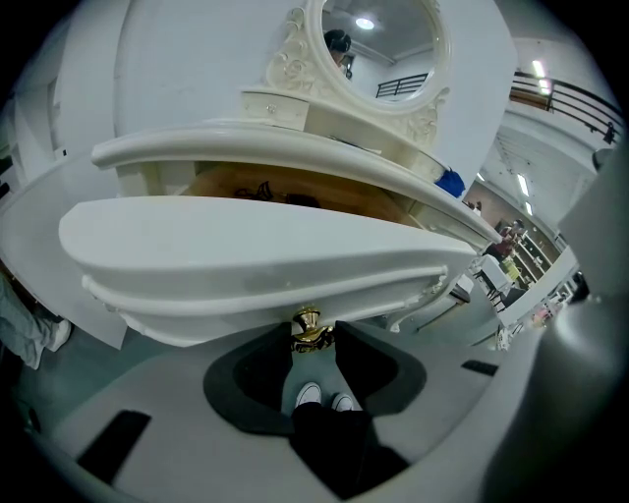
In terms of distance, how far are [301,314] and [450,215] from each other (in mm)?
322

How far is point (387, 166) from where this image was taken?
0.144m

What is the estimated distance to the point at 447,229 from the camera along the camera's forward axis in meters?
0.252

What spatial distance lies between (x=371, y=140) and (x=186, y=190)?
0.542 metres

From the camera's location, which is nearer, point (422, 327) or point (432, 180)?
point (432, 180)

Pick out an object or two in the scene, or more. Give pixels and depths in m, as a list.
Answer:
- gold knob (309, 330): 0.091 m

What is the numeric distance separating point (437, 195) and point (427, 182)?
0.031 metres

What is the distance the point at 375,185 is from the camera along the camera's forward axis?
0.532ft

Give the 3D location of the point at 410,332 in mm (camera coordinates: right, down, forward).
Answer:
(647, 539, 825)

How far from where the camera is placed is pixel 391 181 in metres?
0.155

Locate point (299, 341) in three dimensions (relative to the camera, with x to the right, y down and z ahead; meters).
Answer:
(-0.009, 0.058, 0.088)

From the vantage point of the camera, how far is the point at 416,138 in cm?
43.2

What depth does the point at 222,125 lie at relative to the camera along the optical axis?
88 millimetres

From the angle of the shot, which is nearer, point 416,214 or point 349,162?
point 349,162

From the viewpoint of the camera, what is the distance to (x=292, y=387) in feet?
1.648

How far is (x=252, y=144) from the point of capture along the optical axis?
0.328 feet

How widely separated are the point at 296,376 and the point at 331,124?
3.135 ft

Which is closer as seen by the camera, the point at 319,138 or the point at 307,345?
the point at 307,345
